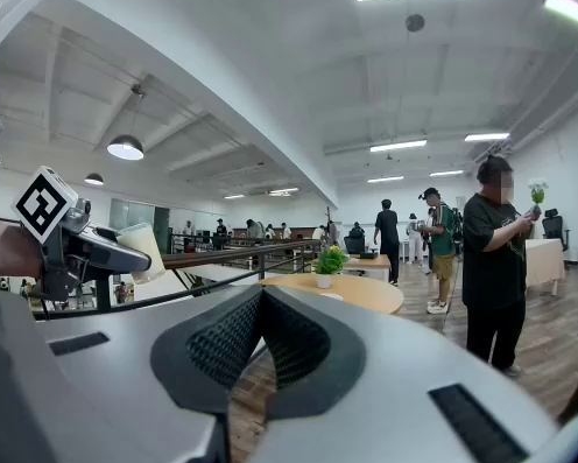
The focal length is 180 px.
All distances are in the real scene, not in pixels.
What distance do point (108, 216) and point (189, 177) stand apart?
334.3 centimetres

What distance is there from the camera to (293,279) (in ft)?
4.812

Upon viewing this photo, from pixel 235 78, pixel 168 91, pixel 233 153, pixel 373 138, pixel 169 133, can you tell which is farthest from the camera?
pixel 233 153

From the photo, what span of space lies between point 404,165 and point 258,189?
5429 millimetres

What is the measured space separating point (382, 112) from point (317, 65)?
190.9 cm

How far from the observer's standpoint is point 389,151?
181.19 inches

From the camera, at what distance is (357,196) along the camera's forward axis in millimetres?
6439

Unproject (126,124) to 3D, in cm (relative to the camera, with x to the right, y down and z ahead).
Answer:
(-393.5, -248.3, 271.5)

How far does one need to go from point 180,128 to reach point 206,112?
39.16 inches

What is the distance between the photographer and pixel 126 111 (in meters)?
2.308

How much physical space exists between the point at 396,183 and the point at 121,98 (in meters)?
8.141

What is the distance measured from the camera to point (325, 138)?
13.737ft

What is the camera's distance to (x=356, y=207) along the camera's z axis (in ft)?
21.161

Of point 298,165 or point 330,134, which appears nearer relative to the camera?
point 298,165

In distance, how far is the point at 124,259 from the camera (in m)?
0.168

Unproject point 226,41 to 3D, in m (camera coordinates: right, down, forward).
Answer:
(-0.587, -1.901, 1.090)

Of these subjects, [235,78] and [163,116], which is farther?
[163,116]

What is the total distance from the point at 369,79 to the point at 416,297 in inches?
149.79

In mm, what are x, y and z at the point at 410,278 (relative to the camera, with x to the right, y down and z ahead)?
(2922, 1186, 3898)

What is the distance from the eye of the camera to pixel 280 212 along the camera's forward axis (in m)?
6.551

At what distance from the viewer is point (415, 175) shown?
532.6cm

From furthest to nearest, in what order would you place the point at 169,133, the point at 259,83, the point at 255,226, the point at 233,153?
the point at 255,226
the point at 233,153
the point at 169,133
the point at 259,83

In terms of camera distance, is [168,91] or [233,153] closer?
[168,91]
